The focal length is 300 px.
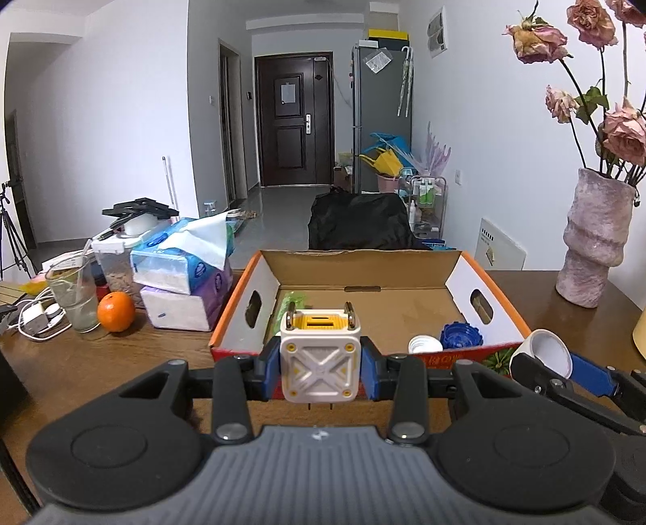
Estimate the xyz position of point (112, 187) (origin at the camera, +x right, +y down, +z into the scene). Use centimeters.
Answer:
(-210.0, -82.6, 242.7)

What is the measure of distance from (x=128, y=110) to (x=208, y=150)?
3.110ft

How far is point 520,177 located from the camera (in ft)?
3.261

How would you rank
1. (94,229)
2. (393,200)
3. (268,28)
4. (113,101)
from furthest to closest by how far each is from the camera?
(268,28) → (94,229) → (113,101) → (393,200)

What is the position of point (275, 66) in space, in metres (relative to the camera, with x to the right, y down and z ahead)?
(-0.694, -3.034, 3.762)

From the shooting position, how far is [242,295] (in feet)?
1.185

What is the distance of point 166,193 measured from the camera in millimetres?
2481

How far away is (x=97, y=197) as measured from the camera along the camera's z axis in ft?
8.109

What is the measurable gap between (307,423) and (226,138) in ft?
11.832

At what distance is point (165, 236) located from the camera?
0.371m

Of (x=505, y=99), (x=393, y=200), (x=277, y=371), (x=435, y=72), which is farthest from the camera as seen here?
(x=435, y=72)

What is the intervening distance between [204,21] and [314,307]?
3194 millimetres

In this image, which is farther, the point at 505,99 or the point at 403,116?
the point at 403,116

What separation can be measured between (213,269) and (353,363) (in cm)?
32.4

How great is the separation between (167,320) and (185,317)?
3.3cm

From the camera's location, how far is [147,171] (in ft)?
7.784

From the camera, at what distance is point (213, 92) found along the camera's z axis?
8.653ft

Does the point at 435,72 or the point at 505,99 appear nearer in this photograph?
the point at 505,99

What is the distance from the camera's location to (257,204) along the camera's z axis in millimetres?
3678

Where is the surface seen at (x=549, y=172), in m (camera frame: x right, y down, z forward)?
(0.798, -0.341, 0.799)

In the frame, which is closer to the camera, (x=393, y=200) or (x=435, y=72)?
(x=393, y=200)

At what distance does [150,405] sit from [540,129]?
4.088 feet

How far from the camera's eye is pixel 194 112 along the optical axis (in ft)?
7.534
